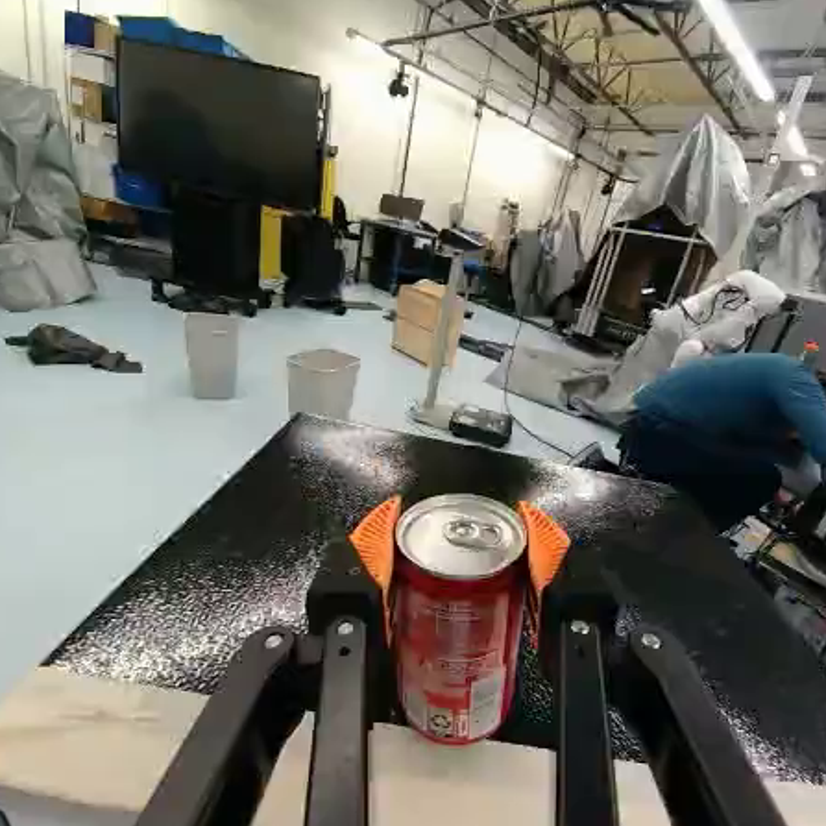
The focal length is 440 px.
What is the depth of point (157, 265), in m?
4.899
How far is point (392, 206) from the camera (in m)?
6.661
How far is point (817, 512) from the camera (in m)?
1.295
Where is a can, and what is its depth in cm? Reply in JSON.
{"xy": [459, 583], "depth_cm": 16.8}
